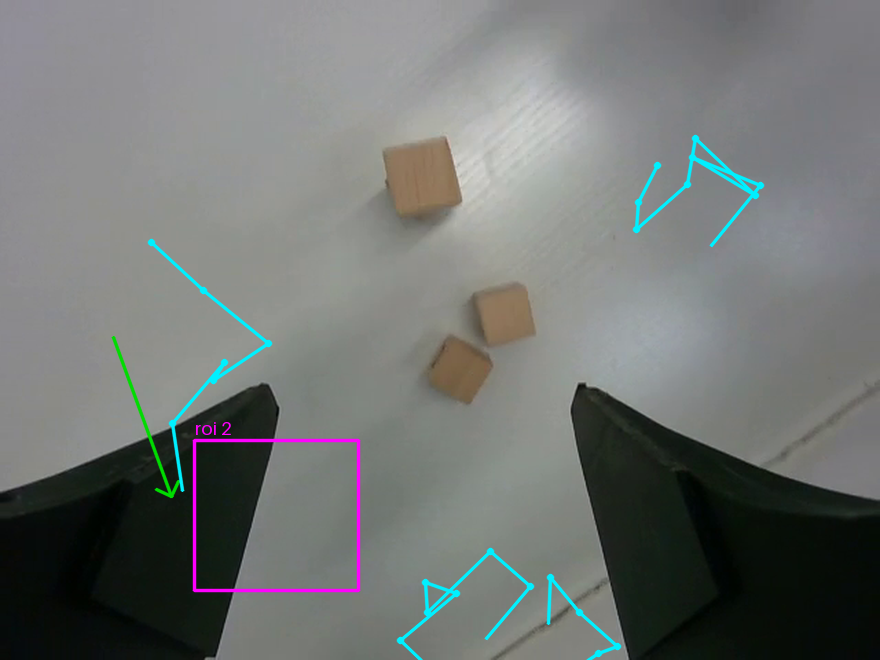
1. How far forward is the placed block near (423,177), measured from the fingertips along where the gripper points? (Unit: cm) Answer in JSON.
{"estimate_cm": 14.7}
